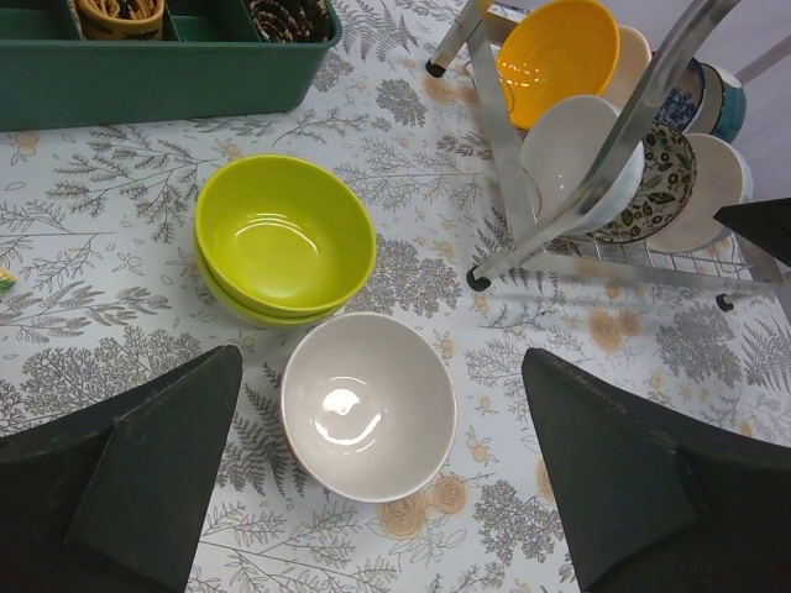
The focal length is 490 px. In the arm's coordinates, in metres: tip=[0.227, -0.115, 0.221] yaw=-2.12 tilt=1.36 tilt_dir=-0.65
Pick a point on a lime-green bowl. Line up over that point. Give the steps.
Lime-green bowl: pixel (287, 237)
Where the gripper would land: (247, 453)
Gap right in the picture ≈ 0.000 m
Gap up in the picture ≈ 0.141 m
Picture right, in the arm's axes = (cos(yaw), sin(yaw)) = (cos(-2.12), sin(-2.12)) = (-0.522, -0.853)
Picture up, in the arm's axes = (-sin(yaw), cos(yaw)) = (0.853, -0.522)
Move = gap right × picture right + gap up × picture up = 0.000 × (-0.522, -0.853) + 0.141 × (0.853, -0.522) = (0.120, -0.074) m
Target = tip + move = (0.227, -0.115) + (0.120, -0.074) = (0.347, -0.189) m
Length of the move = √(0.120² + (-0.074)²) = 0.141 m
Lined up to begin with (within 0.02 m)? 0.141 ≥ 0.02, so no
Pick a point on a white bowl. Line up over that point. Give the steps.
White bowl: pixel (366, 395)
Where the gripper would land: (247, 453)
Gap right in the picture ≈ 0.081 m
Gap up in the picture ≈ 0.047 m
Picture right, in the arm's axes = (cos(yaw), sin(yaw)) = (cos(-2.12), sin(-2.12)) = (-0.522, -0.853)
Picture up, in the arm's axes = (-sin(yaw), cos(yaw)) = (0.853, -0.522)
Move = gap right × picture right + gap up × picture up = 0.081 × (-0.522, -0.853) + 0.047 × (0.853, -0.522) = (-0.002, -0.094) m
Target = tip + move = (0.227, -0.115) + (-0.002, -0.094) = (0.225, -0.209) m
Length of the move = √((-0.002)² + (-0.094)²) = 0.094 m
Lined up to begin with (within 0.02 m)? 0.094 ≥ 0.02, so no
